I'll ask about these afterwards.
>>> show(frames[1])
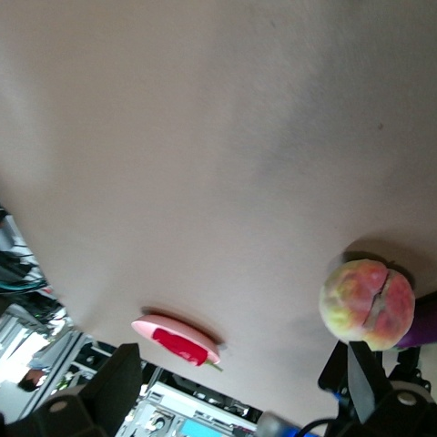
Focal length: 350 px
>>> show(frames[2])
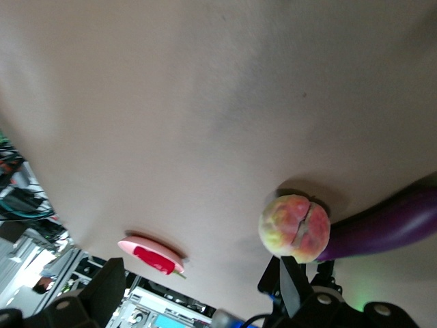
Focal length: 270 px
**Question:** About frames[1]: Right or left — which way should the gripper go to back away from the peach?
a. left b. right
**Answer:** a.

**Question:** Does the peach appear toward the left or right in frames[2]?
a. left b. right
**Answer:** b.

